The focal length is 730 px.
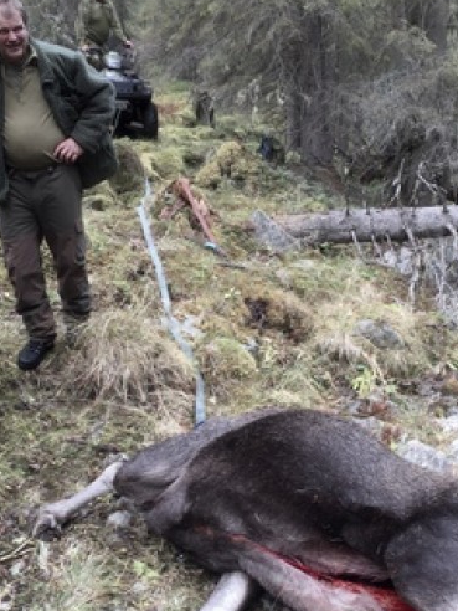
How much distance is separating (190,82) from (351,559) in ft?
43.9

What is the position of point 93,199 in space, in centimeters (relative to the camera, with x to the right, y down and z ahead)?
(-151, -116, 824)

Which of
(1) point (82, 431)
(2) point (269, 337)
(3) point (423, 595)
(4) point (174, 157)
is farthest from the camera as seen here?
(4) point (174, 157)

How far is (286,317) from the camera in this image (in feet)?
20.7

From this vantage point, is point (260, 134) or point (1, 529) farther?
point (260, 134)

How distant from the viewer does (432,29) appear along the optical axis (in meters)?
11.6

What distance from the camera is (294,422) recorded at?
3473 mm

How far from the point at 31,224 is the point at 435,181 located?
283 inches

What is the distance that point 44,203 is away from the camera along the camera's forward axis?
4.75m

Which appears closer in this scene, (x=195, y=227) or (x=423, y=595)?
(x=423, y=595)

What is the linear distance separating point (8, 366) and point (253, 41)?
811cm

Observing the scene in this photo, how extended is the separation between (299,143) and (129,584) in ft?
33.4

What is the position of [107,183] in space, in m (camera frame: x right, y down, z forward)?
(-1.44, -1.43, 8.80)

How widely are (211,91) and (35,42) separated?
8317 mm

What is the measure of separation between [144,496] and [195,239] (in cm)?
453

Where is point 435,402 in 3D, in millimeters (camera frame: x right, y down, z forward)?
(1506, 717, 5278)

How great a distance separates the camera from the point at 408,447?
13.6 ft

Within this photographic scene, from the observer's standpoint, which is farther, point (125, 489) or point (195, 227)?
point (195, 227)

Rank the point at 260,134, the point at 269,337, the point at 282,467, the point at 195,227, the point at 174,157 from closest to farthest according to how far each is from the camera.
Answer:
the point at 282,467, the point at 269,337, the point at 195,227, the point at 174,157, the point at 260,134

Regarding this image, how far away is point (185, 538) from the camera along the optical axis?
345 centimetres

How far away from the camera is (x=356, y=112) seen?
11046 mm

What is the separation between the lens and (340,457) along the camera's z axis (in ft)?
10.8

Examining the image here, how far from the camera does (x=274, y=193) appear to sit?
10.3 metres
